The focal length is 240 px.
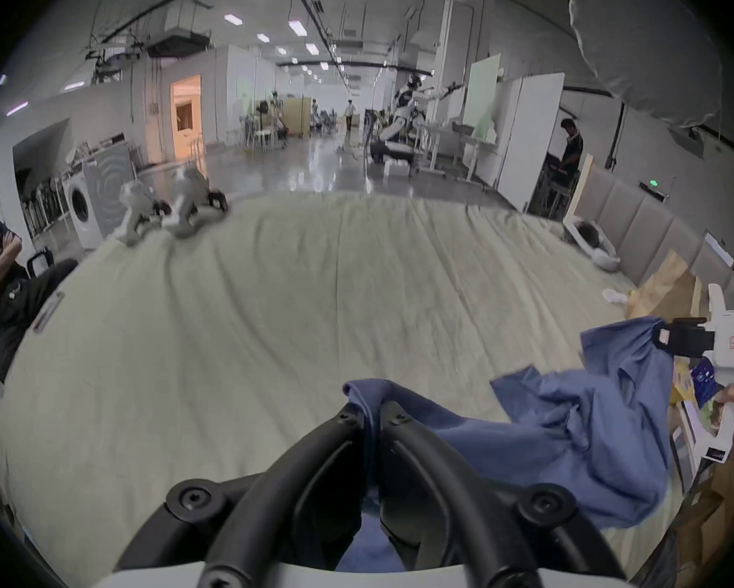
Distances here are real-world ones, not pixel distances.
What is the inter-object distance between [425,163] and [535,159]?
195.9 cm

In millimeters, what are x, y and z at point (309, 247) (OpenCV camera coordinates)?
(-121, -97, 495)

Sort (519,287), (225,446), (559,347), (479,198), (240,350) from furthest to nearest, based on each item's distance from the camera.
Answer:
(479,198)
(519,287)
(559,347)
(240,350)
(225,446)

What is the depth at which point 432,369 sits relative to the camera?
298mm

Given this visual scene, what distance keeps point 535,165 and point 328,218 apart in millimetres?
2699

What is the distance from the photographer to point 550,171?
8.683 ft

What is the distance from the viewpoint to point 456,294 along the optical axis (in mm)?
417

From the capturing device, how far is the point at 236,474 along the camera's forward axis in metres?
0.176

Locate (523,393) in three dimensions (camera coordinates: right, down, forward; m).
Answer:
(0.212, 0.134, 0.269)

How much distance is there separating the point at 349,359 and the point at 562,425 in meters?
0.301

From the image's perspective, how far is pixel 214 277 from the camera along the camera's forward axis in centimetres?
39.9

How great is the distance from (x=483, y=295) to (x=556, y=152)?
4062 mm

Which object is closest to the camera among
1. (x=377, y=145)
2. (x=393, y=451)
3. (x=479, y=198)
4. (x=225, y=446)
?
(x=393, y=451)

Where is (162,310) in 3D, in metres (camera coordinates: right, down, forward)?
(-0.350, 0.027, 0.323)

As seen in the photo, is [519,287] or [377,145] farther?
[377,145]

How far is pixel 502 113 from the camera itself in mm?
2559

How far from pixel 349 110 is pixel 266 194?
5991 millimetres

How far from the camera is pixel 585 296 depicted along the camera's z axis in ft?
1.525

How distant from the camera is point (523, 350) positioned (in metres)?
0.328

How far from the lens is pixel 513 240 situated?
0.643 meters

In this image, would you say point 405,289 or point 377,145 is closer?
point 405,289

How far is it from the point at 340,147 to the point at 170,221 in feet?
16.184

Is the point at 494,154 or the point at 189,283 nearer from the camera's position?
the point at 189,283
